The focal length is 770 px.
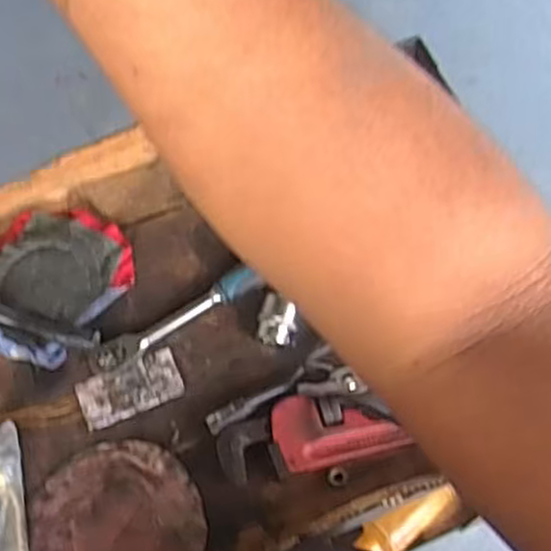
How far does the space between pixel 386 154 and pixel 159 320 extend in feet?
1.882

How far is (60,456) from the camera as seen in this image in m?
0.737

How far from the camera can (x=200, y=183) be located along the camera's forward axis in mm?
272

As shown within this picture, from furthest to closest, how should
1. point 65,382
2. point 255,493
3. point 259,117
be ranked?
point 65,382 > point 255,493 > point 259,117

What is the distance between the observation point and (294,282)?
277mm

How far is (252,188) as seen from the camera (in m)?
0.259

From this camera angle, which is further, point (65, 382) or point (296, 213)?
point (65, 382)

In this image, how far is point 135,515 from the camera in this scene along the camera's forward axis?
0.691 meters

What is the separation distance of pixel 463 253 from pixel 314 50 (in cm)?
8.0

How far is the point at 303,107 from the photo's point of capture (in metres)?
0.245

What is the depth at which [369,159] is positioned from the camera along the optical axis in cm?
24.7

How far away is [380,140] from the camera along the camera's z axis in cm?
24.7

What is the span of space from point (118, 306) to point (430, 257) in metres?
0.590

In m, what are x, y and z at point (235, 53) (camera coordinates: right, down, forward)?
(-0.012, -0.067, 0.243)

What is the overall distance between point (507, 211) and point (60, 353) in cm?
59.7

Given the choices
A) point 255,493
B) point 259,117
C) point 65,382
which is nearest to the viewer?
point 259,117

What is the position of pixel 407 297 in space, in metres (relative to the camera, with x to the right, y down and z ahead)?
(0.045, 0.008, 0.262)

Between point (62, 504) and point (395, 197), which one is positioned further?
point (62, 504)

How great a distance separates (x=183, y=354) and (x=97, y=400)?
0.311ft

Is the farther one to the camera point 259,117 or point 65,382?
point 65,382

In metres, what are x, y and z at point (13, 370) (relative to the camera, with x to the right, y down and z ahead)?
(-0.264, 0.097, 0.779)

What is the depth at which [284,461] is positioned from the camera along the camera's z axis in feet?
2.273

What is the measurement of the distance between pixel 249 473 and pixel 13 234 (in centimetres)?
36.4
